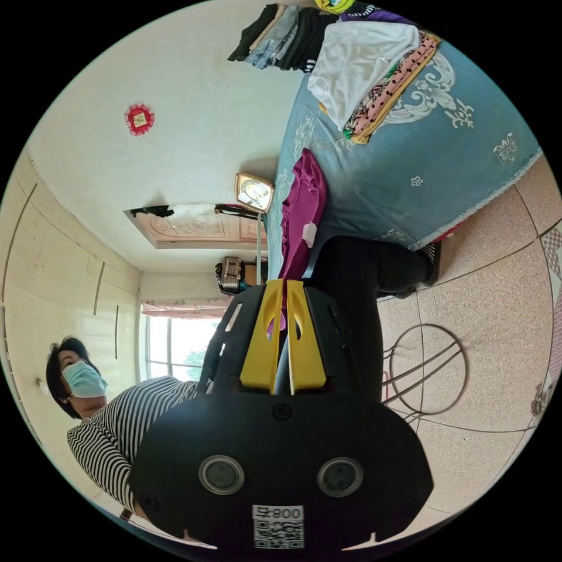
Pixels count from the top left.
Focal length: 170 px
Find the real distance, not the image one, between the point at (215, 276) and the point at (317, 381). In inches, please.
196.1 inches.
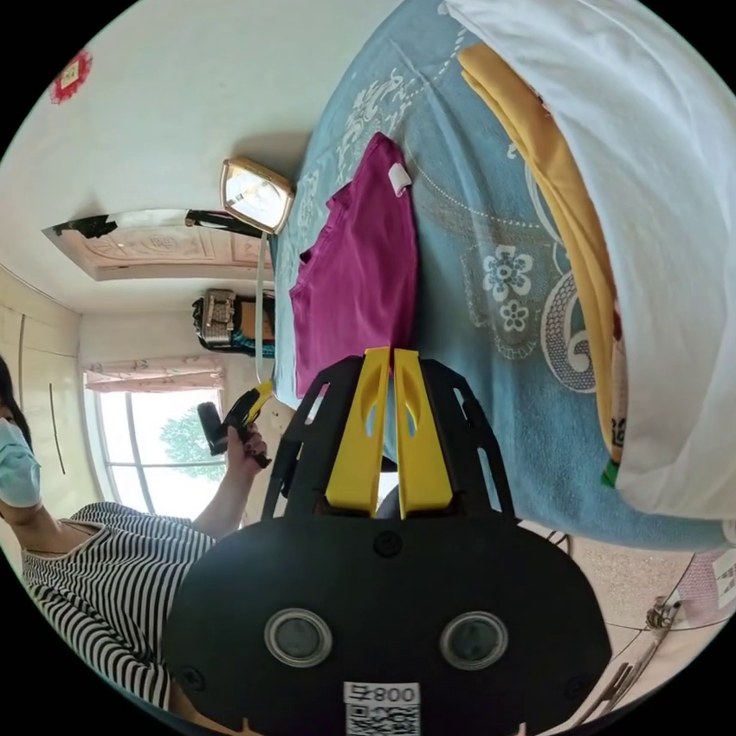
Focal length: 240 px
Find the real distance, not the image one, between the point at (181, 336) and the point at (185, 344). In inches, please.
6.2 inches.
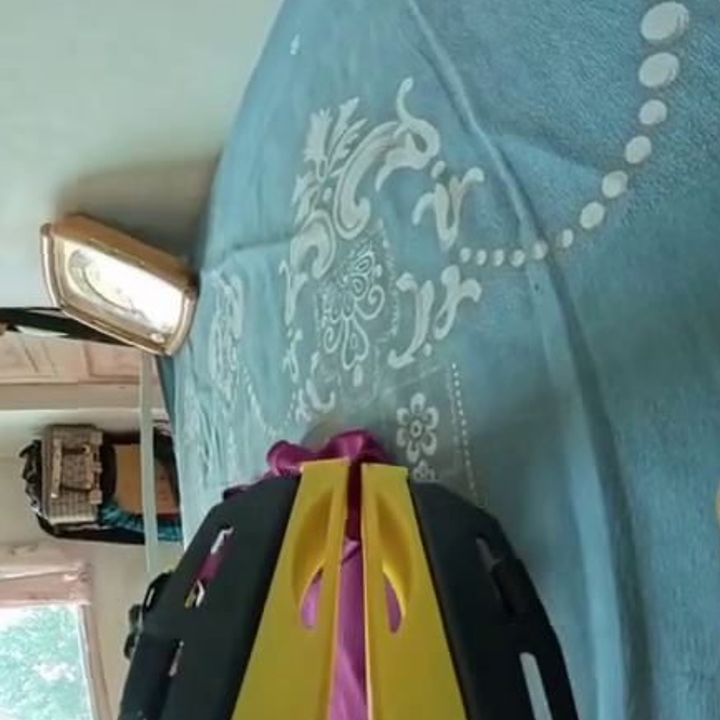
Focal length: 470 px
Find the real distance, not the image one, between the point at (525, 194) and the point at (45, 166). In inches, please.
47.3 inches.
